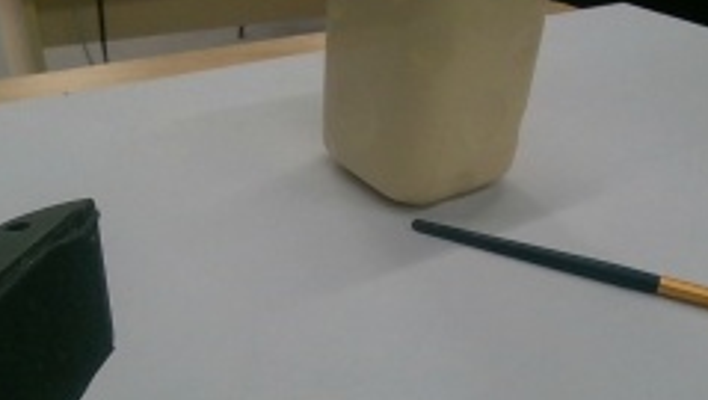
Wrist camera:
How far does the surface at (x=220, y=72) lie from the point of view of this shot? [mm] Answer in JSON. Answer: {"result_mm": 466}
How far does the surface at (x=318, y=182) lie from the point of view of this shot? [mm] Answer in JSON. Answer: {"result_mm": 339}
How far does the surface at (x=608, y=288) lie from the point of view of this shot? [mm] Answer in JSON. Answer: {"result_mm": 274}
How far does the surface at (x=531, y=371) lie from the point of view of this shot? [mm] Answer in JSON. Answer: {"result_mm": 231}
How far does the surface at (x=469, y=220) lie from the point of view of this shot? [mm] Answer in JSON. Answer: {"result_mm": 316}
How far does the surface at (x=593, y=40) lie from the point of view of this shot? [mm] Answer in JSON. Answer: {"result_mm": 585}
